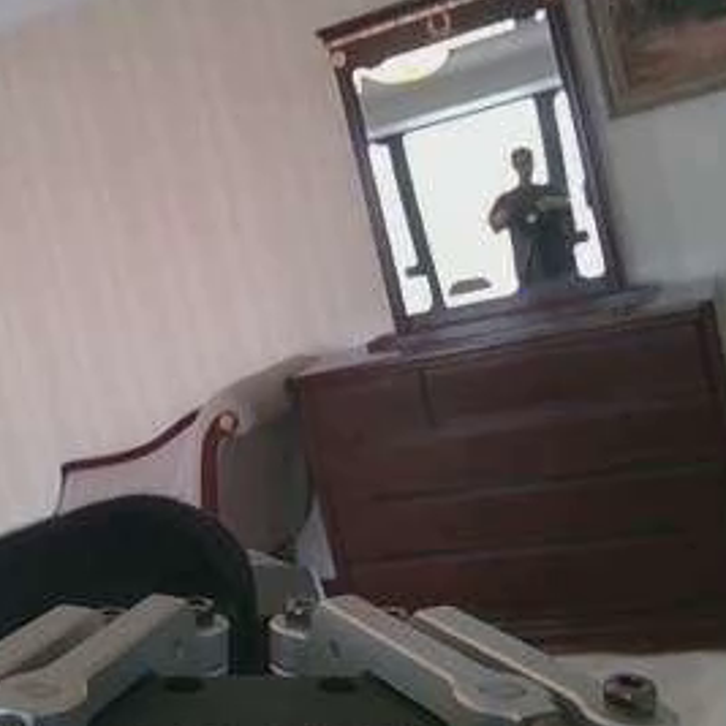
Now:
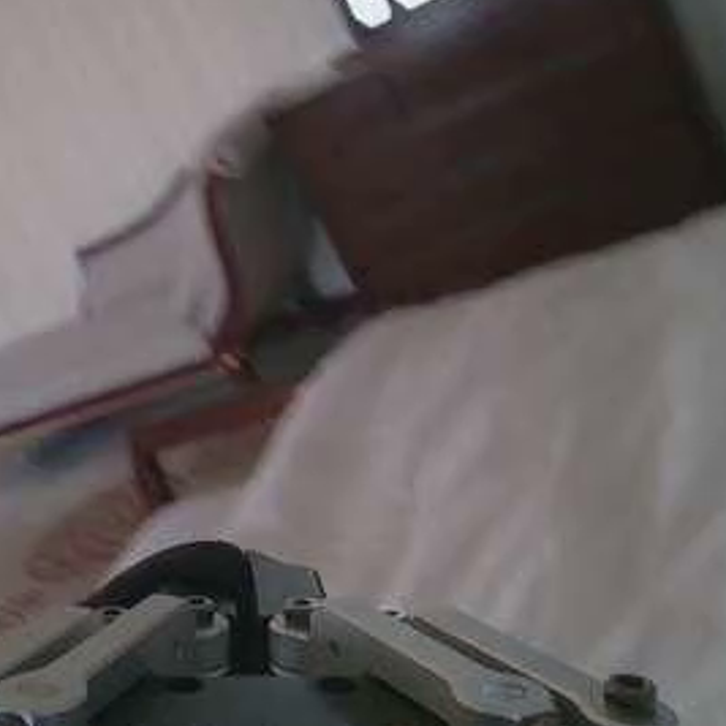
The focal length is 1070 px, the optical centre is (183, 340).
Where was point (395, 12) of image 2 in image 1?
[440, 307]
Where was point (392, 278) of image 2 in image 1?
[379, 580]
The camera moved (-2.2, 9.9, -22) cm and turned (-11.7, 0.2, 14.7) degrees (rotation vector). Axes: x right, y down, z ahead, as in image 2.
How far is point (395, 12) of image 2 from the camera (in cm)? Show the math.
Same point in image 1: (440, 307)
Lens distortion: small
With the camera's turn undone = (440, 307) rotated by (11.7, -0.2, -14.7) degrees = (399, 19)
Shift in y = 19 - 12 = 7 px, too small to triangulate
Depth by eye: about 339.1 cm
